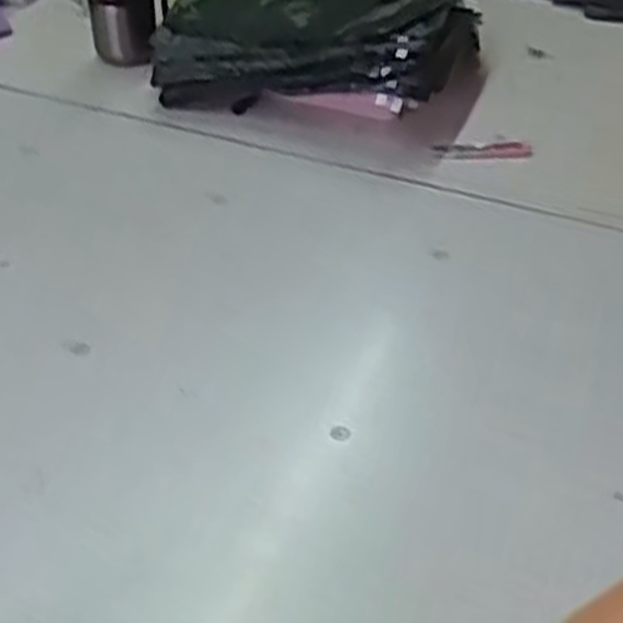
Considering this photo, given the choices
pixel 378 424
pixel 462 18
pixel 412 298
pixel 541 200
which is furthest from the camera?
pixel 462 18

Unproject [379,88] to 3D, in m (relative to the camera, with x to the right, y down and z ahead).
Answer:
(0.067, -0.218, 0.959)

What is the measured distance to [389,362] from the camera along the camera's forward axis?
29.80 inches

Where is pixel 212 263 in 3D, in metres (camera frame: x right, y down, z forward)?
(-0.087, -0.042, 0.850)

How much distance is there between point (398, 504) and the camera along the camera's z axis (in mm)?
651

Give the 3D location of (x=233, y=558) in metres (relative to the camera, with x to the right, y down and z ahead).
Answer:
(-0.049, 0.155, 0.610)

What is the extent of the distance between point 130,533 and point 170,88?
0.590m

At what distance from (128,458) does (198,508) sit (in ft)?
0.220

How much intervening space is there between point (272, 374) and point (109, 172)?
350mm

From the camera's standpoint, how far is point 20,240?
883mm

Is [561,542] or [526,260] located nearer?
[561,542]

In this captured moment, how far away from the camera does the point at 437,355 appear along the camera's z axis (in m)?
0.765

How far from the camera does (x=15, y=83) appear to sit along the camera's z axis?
45.95 inches

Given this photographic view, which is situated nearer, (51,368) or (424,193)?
(51,368)

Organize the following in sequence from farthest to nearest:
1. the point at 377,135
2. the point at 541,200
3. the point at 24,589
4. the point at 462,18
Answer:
the point at 462,18 → the point at 377,135 → the point at 541,200 → the point at 24,589

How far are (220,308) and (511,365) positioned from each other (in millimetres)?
239

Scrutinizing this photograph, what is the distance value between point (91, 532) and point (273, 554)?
0.118 m

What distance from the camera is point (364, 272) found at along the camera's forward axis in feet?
2.749

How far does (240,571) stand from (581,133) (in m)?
0.601

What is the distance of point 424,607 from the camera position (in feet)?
1.940

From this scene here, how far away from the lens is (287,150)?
40.96 inches

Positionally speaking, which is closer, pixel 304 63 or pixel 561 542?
pixel 561 542

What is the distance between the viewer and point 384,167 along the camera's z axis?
99.8cm
